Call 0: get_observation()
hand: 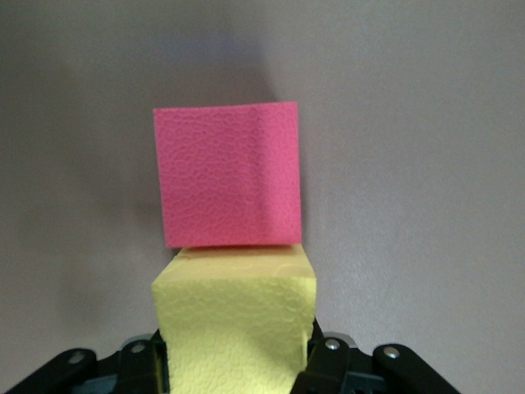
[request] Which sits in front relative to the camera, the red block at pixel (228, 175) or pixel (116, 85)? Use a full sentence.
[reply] Between pixel (116, 85) and the red block at pixel (228, 175), the nearer to the camera turns out to be the red block at pixel (228, 175).
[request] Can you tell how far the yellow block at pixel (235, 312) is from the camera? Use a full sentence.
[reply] In camera coordinates, the yellow block at pixel (235, 312) has a depth of 115 mm.
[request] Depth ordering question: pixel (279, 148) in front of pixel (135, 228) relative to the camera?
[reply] Yep
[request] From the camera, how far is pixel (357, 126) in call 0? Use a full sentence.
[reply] Pixel (357, 126) in call 0 appears at a camera distance of 185 mm.
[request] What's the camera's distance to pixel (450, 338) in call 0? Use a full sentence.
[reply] The distance from the camera to pixel (450, 338) in call 0 is 198 mm.
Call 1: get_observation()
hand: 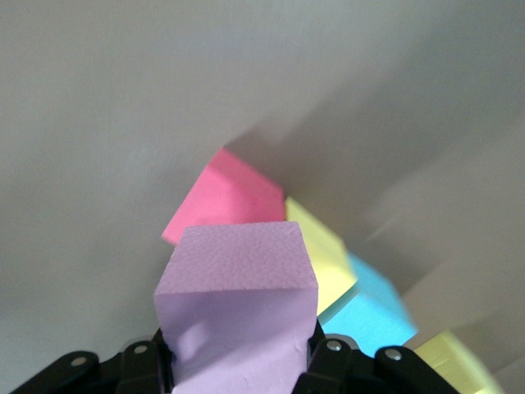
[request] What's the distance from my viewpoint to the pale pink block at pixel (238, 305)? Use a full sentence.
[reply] From the viewpoint of this photo, the pale pink block at pixel (238, 305) is 113 mm away.
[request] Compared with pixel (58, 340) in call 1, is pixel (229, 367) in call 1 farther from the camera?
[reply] Nope
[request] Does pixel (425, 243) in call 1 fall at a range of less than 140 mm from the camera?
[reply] Nope
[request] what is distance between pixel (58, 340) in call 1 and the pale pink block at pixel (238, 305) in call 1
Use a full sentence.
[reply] The Euclidean distance from pixel (58, 340) in call 1 to the pale pink block at pixel (238, 305) in call 1 measures 317 mm.
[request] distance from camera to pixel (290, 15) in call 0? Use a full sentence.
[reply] Relative to the camera, pixel (290, 15) in call 0 sits at a depth of 178 mm.
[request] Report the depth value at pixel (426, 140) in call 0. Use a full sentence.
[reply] Measured from the camera, pixel (426, 140) in call 0 is 184 mm away.
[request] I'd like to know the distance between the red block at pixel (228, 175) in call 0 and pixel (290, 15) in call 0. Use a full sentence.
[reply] Between the red block at pixel (228, 175) in call 0 and pixel (290, 15) in call 0, the distance is 110 mm.
